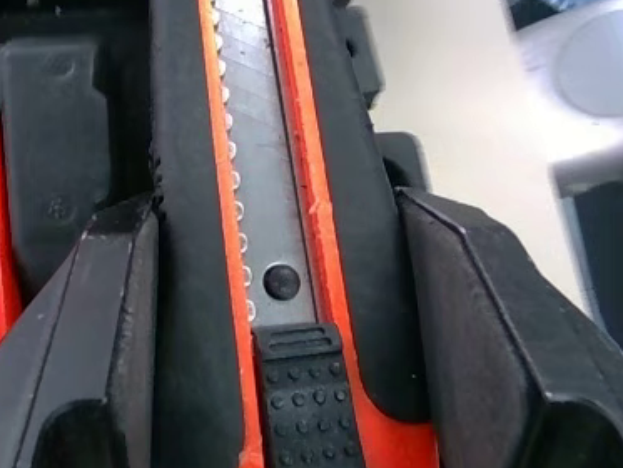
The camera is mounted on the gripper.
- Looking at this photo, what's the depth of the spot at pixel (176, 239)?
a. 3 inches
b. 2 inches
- a
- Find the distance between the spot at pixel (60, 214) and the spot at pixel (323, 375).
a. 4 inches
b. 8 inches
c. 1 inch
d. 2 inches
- d
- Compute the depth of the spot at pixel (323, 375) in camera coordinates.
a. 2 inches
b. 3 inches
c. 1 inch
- b
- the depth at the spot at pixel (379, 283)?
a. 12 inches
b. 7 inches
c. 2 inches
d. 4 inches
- d
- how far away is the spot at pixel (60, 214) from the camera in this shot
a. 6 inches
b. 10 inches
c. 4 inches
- c
